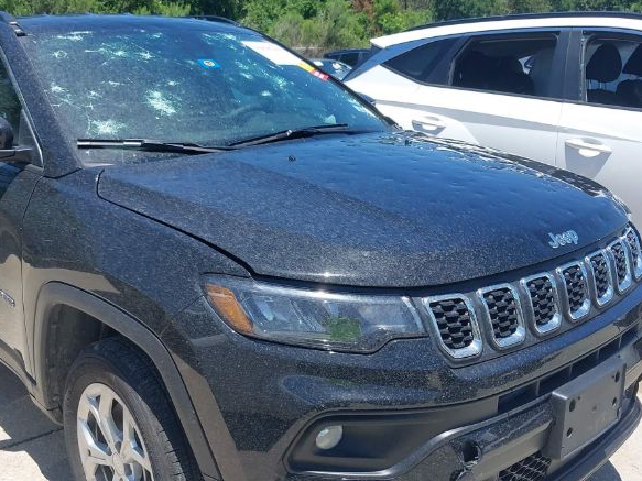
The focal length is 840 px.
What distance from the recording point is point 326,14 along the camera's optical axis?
48.9m

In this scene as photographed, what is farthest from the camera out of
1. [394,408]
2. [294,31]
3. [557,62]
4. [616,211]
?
[294,31]

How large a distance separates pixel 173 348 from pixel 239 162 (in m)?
0.82

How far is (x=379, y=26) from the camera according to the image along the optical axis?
2237 inches

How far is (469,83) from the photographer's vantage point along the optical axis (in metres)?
5.87

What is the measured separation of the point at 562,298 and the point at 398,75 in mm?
4042

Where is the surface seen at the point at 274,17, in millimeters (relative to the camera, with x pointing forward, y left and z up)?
(50663, 2807, 13516)

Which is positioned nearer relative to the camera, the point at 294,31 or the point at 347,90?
the point at 347,90

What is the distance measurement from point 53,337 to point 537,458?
5.20 ft

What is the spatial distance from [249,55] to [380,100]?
258 cm

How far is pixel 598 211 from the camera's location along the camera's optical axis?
111 inches

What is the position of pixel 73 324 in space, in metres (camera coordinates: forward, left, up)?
(2.73, 0.82, -0.28)

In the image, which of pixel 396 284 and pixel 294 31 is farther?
pixel 294 31

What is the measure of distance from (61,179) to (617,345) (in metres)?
1.87

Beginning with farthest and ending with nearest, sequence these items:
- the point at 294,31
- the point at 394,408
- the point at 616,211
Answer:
1. the point at 294,31
2. the point at 616,211
3. the point at 394,408

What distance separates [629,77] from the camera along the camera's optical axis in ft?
17.4

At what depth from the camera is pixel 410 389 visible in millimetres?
2037

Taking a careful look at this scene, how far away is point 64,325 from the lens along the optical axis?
9.01 ft

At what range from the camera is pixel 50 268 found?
265cm

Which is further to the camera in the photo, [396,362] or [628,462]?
[628,462]

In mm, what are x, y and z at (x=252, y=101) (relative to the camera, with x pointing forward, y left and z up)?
(3390, 277, 563)

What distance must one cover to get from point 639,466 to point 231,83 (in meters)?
2.30

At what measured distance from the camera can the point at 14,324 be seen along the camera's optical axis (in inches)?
118
